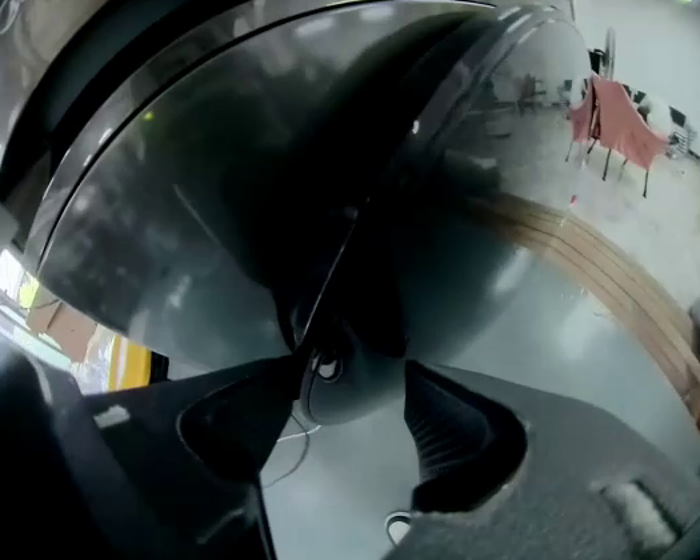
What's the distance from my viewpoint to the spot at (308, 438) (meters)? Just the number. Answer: 0.569
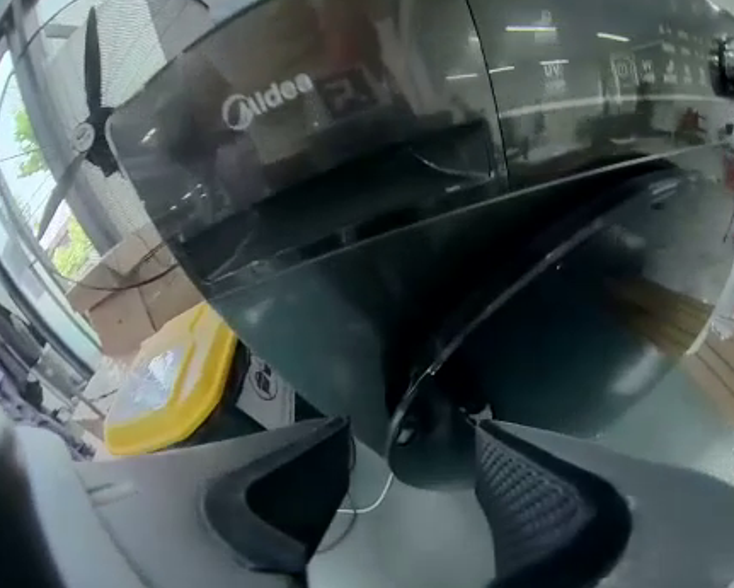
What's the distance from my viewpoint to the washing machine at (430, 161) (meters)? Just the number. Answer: 0.117
